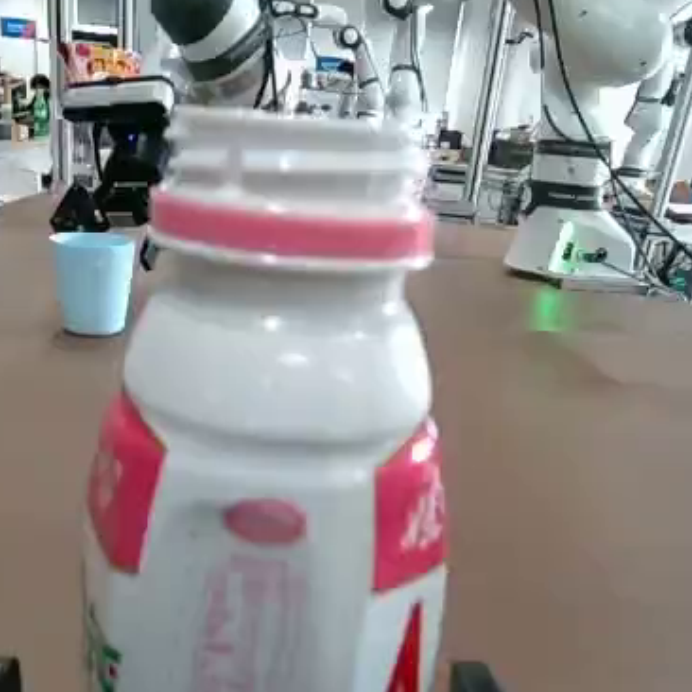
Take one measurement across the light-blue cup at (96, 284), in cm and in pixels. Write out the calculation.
True size ≈ 6.3 cm
Edges: (57, 284), (129, 284)
Size in the image = 129 − 57 = 72 px
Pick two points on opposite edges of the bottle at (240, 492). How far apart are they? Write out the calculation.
True size ≈ 5.3 cm
Edges: (87, 489), (442, 498)
Size in the image = √((442 − 87)² + (498 − 489)²) = 355 px
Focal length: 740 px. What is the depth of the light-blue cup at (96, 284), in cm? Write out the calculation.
Depth = focal length × true size / size in the image = 740 × 6.3 / 72 = 64.8 cm
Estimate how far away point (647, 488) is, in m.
0.468
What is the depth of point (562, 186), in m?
1.143
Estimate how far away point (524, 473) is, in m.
0.474
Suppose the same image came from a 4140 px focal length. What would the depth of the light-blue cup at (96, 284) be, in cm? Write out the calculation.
Depth = focal length × true size / size in the image = 4140 × 6.3 / 72 = 362.2 cm
